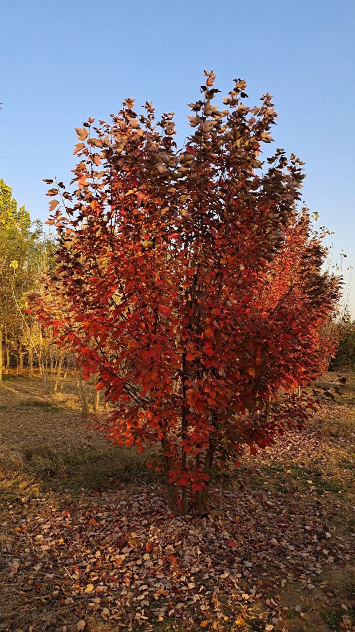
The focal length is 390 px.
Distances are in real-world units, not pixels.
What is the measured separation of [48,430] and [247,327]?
730 centimetres

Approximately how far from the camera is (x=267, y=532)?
4.39m

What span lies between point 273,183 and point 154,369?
6.51 ft

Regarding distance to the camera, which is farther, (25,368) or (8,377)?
(25,368)

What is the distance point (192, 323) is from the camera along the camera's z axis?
383 centimetres

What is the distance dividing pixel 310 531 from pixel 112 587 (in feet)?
7.62

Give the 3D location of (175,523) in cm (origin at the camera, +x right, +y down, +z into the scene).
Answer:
(-2, 235, 439)

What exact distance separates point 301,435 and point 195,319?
6.07 meters

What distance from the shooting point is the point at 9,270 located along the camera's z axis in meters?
17.0

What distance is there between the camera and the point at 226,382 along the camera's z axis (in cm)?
381

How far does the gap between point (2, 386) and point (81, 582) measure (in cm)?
1458

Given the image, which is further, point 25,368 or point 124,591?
point 25,368

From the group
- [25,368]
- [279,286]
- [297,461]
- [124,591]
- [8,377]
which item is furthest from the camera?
[25,368]

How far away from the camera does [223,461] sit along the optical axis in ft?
13.3

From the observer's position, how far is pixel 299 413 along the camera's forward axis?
4027mm

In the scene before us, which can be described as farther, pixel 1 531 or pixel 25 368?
pixel 25 368

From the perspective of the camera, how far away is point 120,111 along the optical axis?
3619 mm

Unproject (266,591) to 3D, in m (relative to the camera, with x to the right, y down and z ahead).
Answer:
(0.78, 2.42, 3.41)

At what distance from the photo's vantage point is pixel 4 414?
36.0ft

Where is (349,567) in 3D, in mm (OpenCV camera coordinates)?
(1648, 2416, 3730)

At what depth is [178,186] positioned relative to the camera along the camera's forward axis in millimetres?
3645

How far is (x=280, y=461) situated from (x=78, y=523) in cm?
378

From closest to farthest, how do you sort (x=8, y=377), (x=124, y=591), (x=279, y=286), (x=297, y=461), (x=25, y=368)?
(x=124, y=591)
(x=297, y=461)
(x=279, y=286)
(x=8, y=377)
(x=25, y=368)
